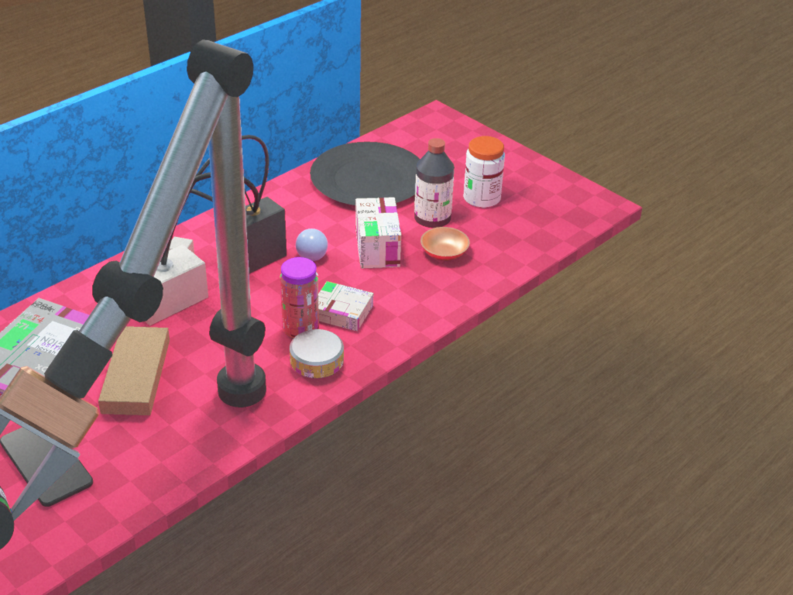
- more distant of the spot at <352, 195> / the can seen at <317, 353>: The spot at <352, 195>.
- estimated depth of the spot at <262, 239>: 6.6 ft.
- the spot at <66, 527> camera depth: 5.2 ft.
